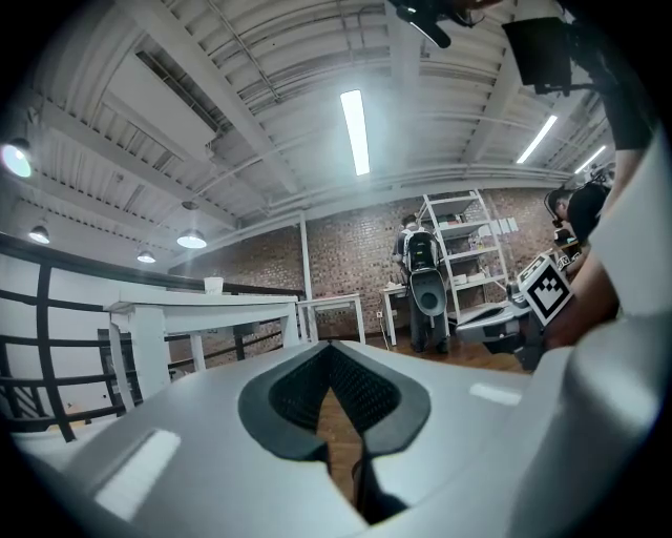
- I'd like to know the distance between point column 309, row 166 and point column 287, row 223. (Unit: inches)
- It's about 43.2 in.
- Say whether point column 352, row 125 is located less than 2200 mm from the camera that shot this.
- Yep
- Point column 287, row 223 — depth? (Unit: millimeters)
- The camera is 2837 mm from point column 287, row 223.
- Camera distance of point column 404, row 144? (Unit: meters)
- Estimated at 1.912 m.
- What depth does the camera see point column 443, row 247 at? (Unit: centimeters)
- Maybe 161.3 cm.
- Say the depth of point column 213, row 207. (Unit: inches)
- Close to 96.3 in.
